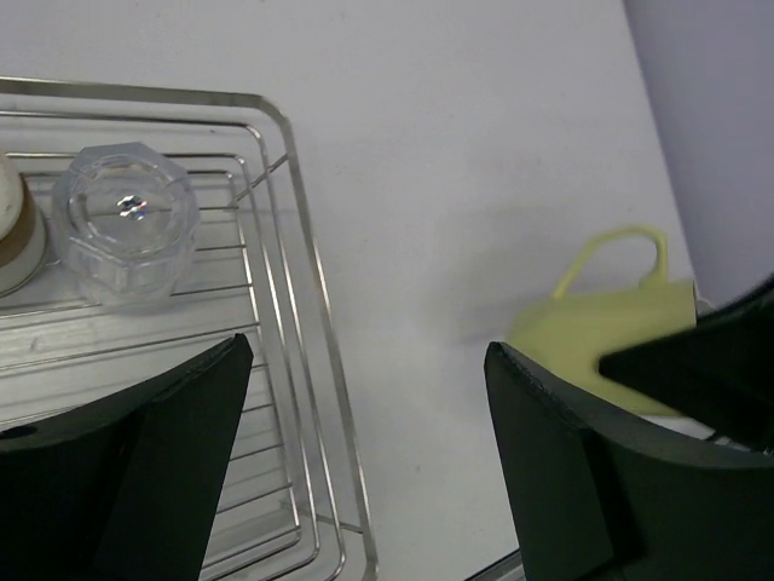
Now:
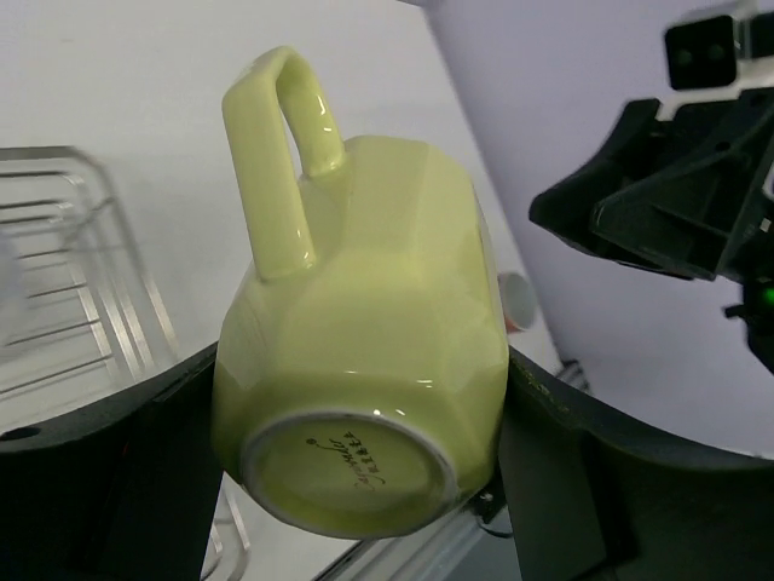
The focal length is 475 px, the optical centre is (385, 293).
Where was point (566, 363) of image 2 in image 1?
hidden
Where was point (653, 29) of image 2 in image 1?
out of view
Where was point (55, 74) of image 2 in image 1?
[253, 26]
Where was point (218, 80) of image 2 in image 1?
[407, 46]
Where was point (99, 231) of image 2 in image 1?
[271, 191]
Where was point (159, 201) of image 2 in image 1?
[331, 167]
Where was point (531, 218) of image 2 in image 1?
moved
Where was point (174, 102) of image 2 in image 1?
[361, 65]
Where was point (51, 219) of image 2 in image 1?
[228, 173]
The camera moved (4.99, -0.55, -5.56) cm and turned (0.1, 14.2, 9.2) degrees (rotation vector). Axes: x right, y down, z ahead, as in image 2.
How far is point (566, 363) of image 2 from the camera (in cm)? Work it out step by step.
Match in image 1: hidden, so can't triangulate
Estimated depth ≈ 87.7 cm
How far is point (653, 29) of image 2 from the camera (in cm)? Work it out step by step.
Match in image 1: out of view, so can't triangulate
Estimated depth ≈ 66.5 cm
